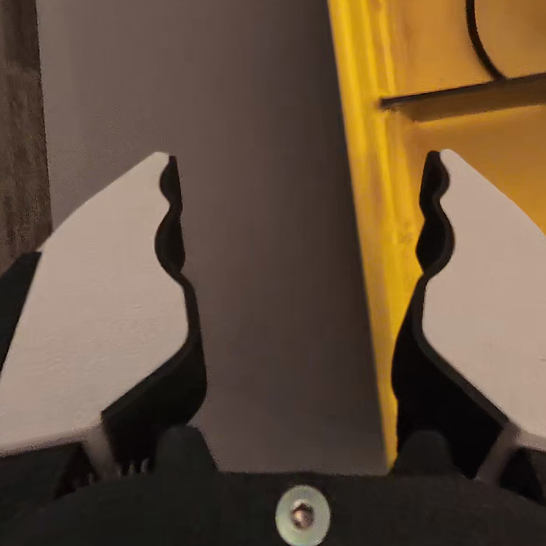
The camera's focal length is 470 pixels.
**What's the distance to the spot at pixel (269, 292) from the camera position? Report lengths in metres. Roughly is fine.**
0.27 metres

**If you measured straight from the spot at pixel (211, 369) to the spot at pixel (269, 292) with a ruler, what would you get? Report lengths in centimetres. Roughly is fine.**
6 centimetres

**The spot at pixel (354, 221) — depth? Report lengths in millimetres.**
241 millimetres

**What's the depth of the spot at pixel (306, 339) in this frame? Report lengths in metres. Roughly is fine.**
0.27 metres

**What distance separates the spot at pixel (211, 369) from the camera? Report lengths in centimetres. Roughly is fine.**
29 centimetres

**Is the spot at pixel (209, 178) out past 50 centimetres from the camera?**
no

